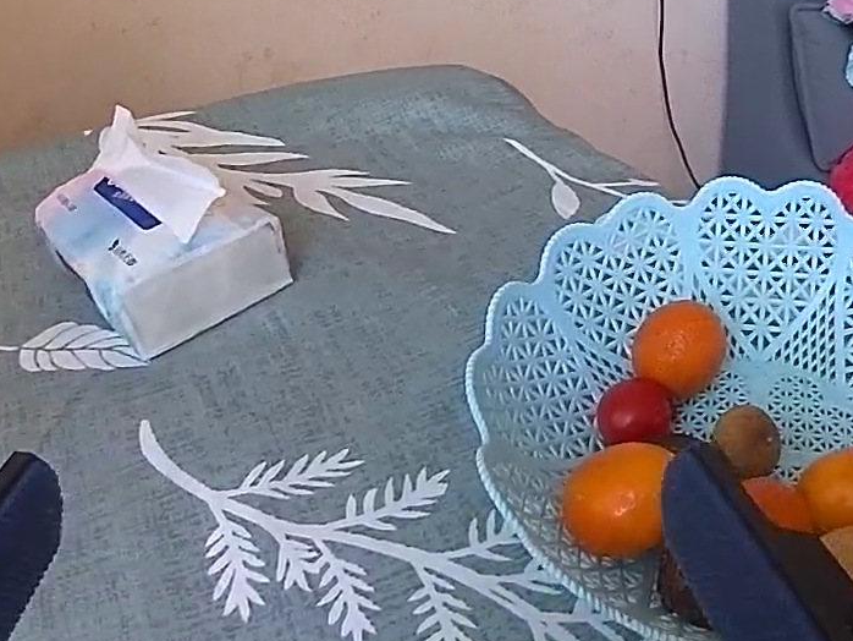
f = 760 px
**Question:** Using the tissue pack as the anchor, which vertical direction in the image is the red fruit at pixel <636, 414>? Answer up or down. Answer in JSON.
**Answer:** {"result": "down"}

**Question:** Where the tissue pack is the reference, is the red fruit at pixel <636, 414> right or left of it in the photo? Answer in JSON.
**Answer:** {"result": "right"}

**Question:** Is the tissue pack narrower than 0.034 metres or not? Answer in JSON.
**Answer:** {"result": false}

